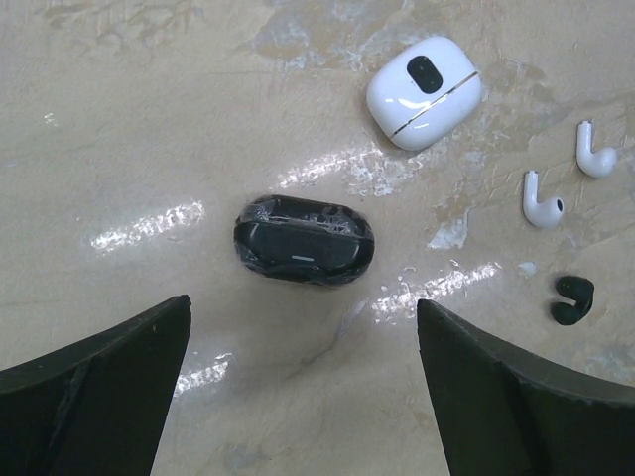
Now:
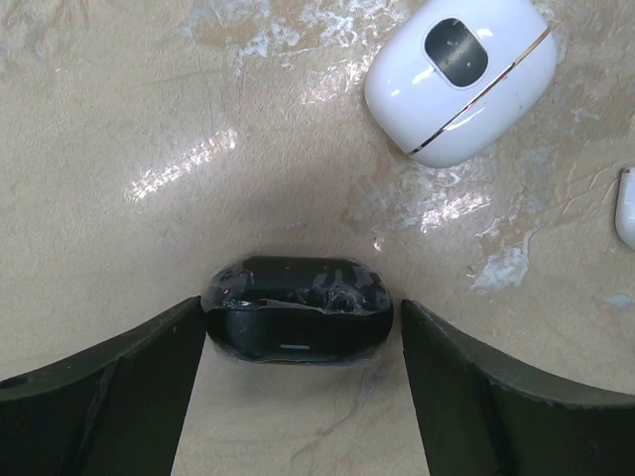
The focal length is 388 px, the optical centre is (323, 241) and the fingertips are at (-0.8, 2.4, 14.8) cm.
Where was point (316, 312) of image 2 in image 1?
[323, 230]
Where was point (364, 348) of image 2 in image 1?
[352, 268]
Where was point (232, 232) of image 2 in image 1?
[259, 184]
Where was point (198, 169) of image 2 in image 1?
[243, 134]
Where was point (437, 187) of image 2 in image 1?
[407, 169]
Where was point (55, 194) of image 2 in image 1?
[129, 139]
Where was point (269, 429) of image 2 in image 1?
[262, 355]
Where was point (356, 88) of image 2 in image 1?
[359, 97]
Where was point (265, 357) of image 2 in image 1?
[278, 266]
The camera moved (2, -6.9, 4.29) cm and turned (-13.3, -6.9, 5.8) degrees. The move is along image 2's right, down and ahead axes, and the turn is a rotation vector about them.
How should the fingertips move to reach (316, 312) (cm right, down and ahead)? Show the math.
Match in image 1: (323, 230)
Lens distortion: small
Corrected for the turn = (323, 230) rotated by (13.3, 6.9, -5.8) degrees = (365, 135)
Disparity in y = 135 - 312 = -177 px
Pixels from centre = 135 - 241 = -106 px
Depth = (focal length * move down - pixels from centre * move ahead) / disparity = (388 * (-6.9) - (-106) * 4.29) / (-177) = (-2677.2 - (-454.74)) / (-177) = -2222.46 / (-177) = 12.6 cm
Right of the camera = (x - centre x) * depth / focal length = (316 - 323) * 12.6 / 388 = -0.2 cm
Down from the camera = (y - centre y) * depth / focal length = (312 - 241) * 12.6 / 388 = 2.3 cm
Offset = (right, down, depth) - fingertips = (-0.2, 2.3, 12.6) - (-0.8, 2.4, 14.8) = (0.6, -0.1, -2.2) cm
Is that point where the fingertips would close? no
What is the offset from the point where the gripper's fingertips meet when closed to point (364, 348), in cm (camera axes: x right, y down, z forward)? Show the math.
Match in image 1: (352, 268)
Lens distortion: small
Corrected for the turn = (352, 268) rotated by (13.3, 6.9, -5.8) degrees = (398, 171)
Disparity in y = 171 - 348 = -177 px
Pixels from centre = 171 - 241 = -70 px
Depth = (focal length * move down - pixels from centre * move ahead) / disparity = (388 * (-6.9) - (-70) * 4.29) / (-177) = (-2677.2 - (-300.3)) / (-177) = -2376.9 / (-177) = 13.4 cm
Right of the camera = (x - centre x) * depth / focal length = (364 - 323) * 13.4 / 388 = 1.4 cm
Down from the camera = (y - centre y) * depth / focal length = (348 - 241) * 13.4 / 388 = 3.7 cm
Offset = (right, down, depth) - fingertips = (1.4, 3.7, 13.4) - (-0.8, 2.4, 14.8) = (2.2, 1.3, -1.4) cm
Is that point where the fingertips would close? maybe
